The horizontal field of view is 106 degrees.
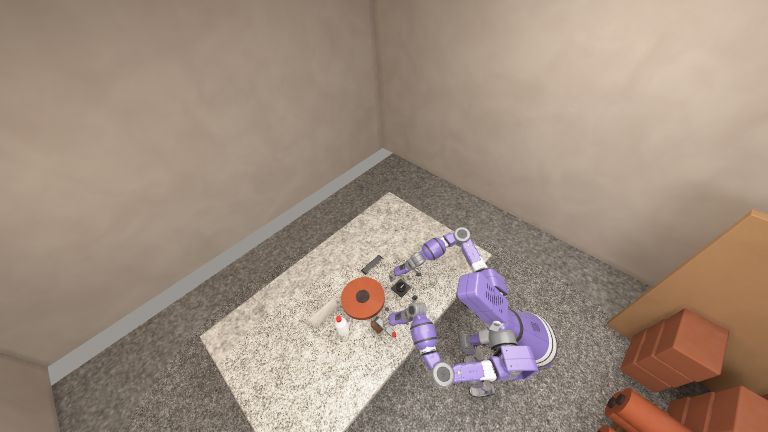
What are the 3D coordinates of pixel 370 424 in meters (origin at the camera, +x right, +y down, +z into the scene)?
(-0.094, 1.451, 2.016)

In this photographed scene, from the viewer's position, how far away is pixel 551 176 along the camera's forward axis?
263.9cm

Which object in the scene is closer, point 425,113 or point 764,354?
point 764,354

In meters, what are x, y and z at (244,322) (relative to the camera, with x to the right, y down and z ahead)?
(-0.872, 0.666, 1.812)

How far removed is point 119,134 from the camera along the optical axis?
2.003 m

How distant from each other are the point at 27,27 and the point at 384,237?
90.68 inches

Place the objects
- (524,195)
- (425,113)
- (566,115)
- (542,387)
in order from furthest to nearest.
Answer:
(425,113) > (524,195) > (566,115) > (542,387)

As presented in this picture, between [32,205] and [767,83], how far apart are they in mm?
4319

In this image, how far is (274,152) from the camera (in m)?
2.955

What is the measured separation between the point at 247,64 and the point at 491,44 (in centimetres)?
199.7

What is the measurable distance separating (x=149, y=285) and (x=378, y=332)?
236.5 centimetres

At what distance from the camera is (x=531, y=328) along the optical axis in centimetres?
144.8

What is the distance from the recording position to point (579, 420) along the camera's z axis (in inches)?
77.38

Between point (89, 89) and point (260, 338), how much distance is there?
6.121 feet

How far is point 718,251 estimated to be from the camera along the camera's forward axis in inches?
60.85

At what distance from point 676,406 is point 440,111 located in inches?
115.94

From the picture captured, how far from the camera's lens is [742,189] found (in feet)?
5.916

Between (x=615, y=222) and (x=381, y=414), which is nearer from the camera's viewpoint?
(x=381, y=414)

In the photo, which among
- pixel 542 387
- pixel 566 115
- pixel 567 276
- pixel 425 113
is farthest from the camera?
pixel 425 113

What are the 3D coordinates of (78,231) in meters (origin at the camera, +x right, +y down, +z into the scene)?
(-2.218, 0.113, 2.104)

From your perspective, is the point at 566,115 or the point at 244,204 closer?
the point at 566,115

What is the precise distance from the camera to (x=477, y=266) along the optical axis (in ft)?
5.164

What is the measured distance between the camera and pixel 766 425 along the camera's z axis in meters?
1.431
